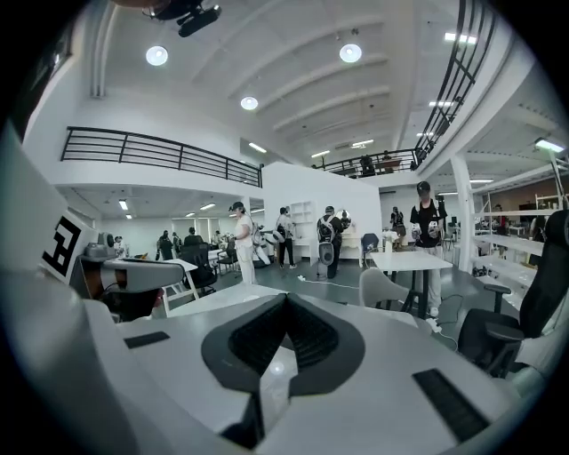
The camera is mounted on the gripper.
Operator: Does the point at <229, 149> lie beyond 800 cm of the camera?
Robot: No
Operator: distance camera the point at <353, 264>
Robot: ~346 cm
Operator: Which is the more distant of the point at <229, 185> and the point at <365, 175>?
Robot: The point at <365, 175>
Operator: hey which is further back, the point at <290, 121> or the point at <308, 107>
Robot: The point at <290, 121>
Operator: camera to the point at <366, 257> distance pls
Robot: ~339 cm
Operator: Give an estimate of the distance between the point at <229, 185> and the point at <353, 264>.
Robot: ~442 cm
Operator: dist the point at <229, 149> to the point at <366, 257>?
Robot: ~579 cm
